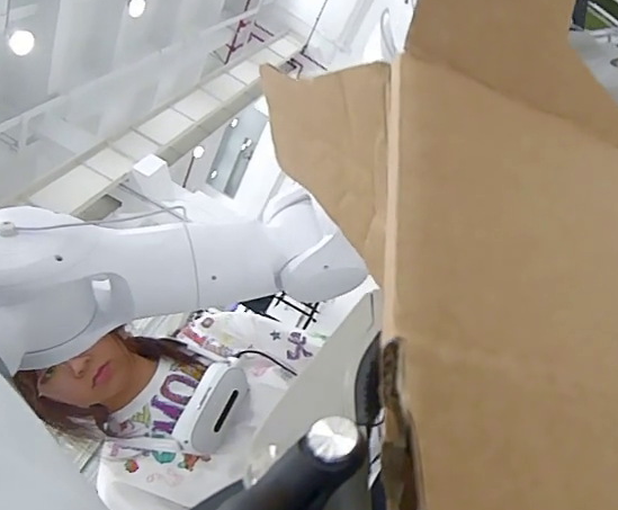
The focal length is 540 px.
Estimate the true distance between point x=125, y=391 and point x=240, y=240. Measure in centimeters. Number only. Answer: 48.6
Point x=240, y=240 is less than 30cm from camera, true? Answer: Nope
How far away does point x=60, y=244 sit from the point where this was shot in centimeters? Number only. Answer: 51.2
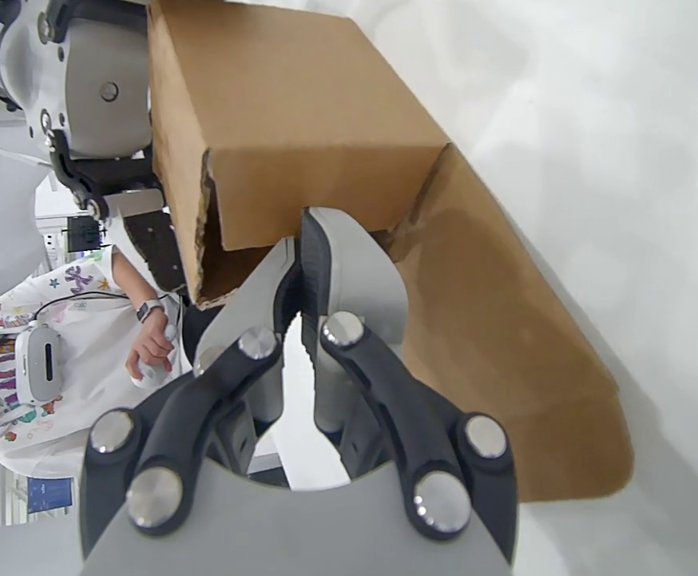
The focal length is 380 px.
Estimate the true distance between point x=549, y=220 and point x=627, y=288. Measure in centimeters. Number only. Answer: 2.4
Point x=519, y=136 is less than 20cm from camera, true? Answer: Yep
How far away does point x=49, y=494 sit from the point where this was shot in centimeters? Number only. Answer: 380.7
